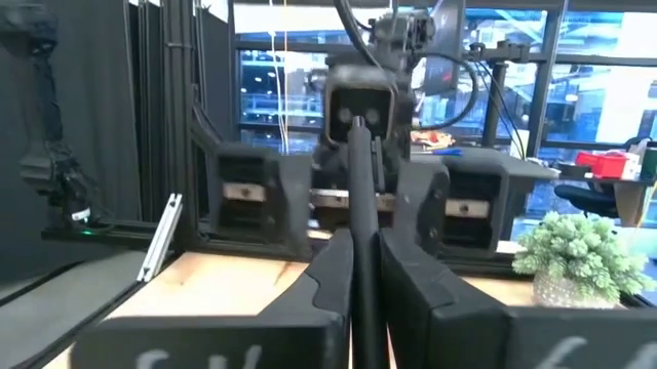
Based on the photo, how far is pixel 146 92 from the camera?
2.17 meters

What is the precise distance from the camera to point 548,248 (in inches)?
17.53

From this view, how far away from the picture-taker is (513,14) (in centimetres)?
303.8

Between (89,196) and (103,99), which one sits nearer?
(89,196)

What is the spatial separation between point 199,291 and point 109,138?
2.09 m

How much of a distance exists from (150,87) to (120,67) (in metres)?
0.20

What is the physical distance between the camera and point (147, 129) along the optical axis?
2.23 meters

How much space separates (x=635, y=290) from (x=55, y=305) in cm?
72.7

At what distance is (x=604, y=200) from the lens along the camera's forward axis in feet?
8.76

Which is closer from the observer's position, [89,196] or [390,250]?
[390,250]

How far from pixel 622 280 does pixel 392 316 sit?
473mm

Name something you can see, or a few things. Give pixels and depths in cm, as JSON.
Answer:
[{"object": "thin black pen", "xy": [361, 221], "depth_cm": 10.1}]

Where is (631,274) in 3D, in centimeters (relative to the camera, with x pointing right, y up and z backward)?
(36.4, -11.1, -40.4)

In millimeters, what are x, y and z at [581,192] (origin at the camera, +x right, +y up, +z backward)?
(2115, -68, -2833)

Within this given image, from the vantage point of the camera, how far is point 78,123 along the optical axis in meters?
1.92

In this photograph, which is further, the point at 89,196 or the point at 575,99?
the point at 575,99

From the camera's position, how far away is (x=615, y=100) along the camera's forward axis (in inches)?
120.41

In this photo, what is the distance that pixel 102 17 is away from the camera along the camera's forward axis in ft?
6.31
